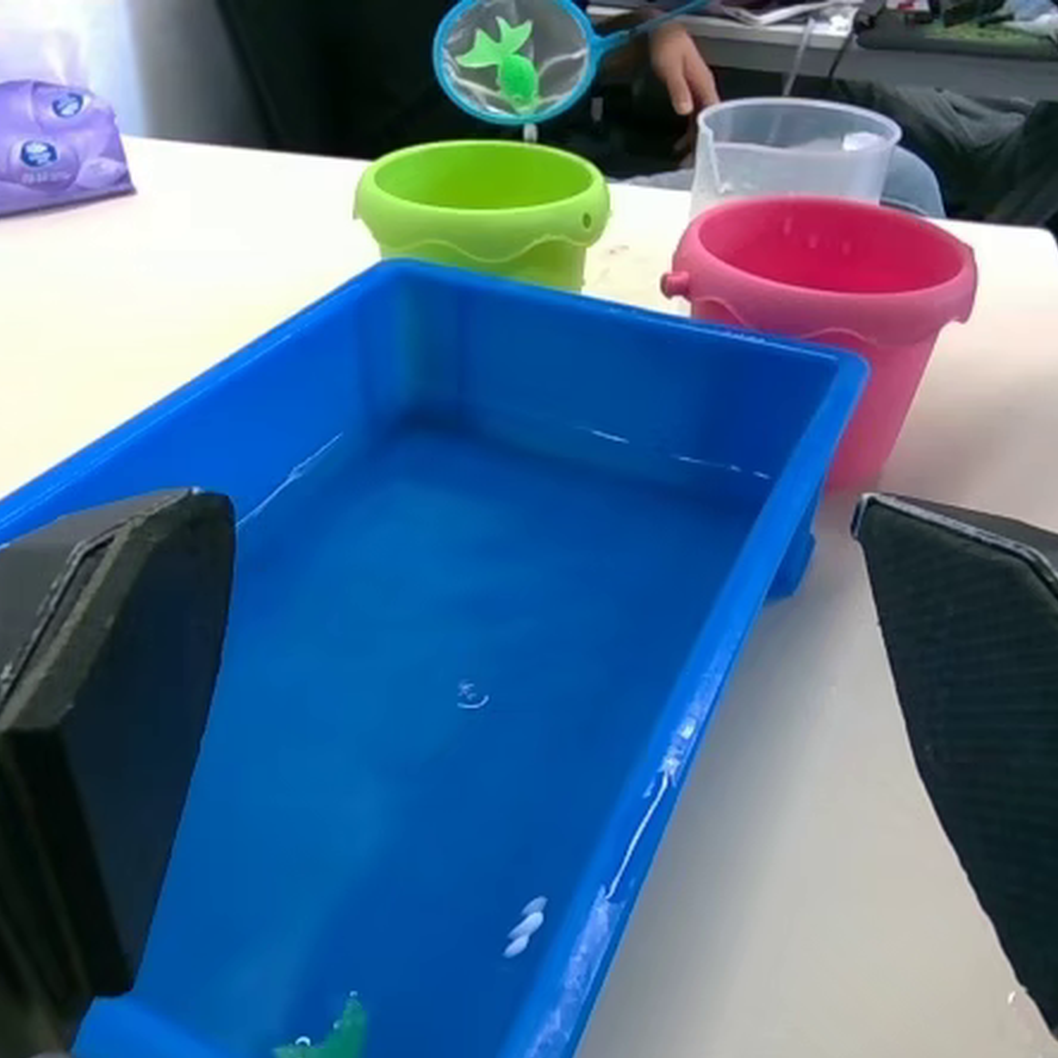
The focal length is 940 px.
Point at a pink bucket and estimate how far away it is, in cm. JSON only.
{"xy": [837, 272], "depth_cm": 40.4}
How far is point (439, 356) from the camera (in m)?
0.384
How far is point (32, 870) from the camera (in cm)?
6.0
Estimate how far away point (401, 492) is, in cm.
37.9
